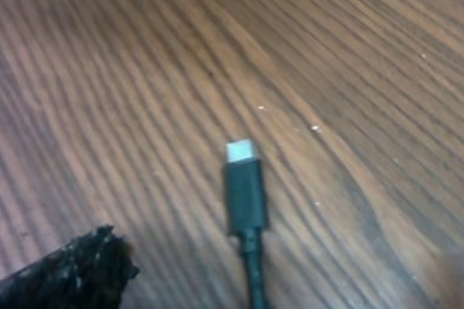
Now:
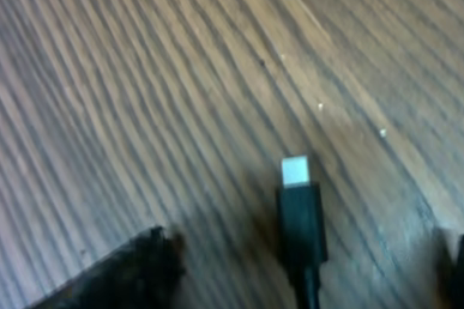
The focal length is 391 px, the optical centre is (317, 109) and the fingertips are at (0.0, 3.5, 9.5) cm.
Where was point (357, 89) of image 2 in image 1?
[293, 95]
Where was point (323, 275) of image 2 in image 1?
[267, 245]
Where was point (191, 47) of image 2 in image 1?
[148, 62]
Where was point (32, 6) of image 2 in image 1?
out of view
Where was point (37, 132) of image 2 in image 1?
out of view
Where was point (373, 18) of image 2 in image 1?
[304, 45]
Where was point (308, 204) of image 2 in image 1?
[251, 176]
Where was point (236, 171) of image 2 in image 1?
[185, 159]
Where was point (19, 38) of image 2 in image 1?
out of view
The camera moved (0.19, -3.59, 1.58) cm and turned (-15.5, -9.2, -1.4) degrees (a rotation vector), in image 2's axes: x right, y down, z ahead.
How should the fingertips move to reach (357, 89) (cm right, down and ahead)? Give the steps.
Same point in image 1: (293, 95)
Lens distortion: small
Corrected for the turn = (293, 95) rotated by (15.5, 9.2, 1.4) degrees = (358, -15)
Parallax in y = -15 - 89 = -104 px
Pixels from centre = -15 - 109 = -124 px
Depth = (focal length × move down - pixels from centre × move ahead) / parallax = (391 × (-3.59) - (-124) × 1.58) / (-104) = (-1403.69 - (-195.92)) / (-104) = -1207.77 / (-104) = 11.6 cm
Right of the camera = (x - centre x) × depth / focal length = (357 - 317) × 11.6 / 391 = 1.2 cm
Down from the camera = (y - centre y) × depth / focal length = (89 - 109) × 11.6 / 391 = -0.6 cm
Offset = (right, down, depth) - fingertips = (1.2, -0.6, 11.6) - (0.0, 3.5, 9.5) = (1.2, -4.1, 2.1) cm
Is that point where the fingertips would close? no
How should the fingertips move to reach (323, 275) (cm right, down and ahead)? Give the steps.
Same point in image 1: (267, 245)
Lens distortion: small
Corrected for the turn = (267, 245) rotated by (15.5, 9.2, 1.4) degrees = (330, 133)
Parallax in y = 133 - 275 = -142 px
Pixels from centre = 133 - 109 = 24 px
Depth = (focal length × move down - pixels from centre × move ahead) / parallax = (391 × (-3.59) - 24 × 1.58) / (-142) = (-1403.69 - 37.92) / (-142) = -1441.61 / (-142) = 10.2 cm
Right of the camera = (x - centre x) × depth / focal length = (323 - 317) × 10.2 / 391 = 0.2 cm
Down from the camera = (y - centre y) × depth / focal length = (275 - 109) × 10.2 / 391 = 4.3 cm
Offset = (right, down, depth) - fingertips = (0.2, 4.3, 10.2) - (0.0, 3.5, 9.5) = (0.2, 0.8, 0.7) cm
Is that point where the fingertips would close? maybe
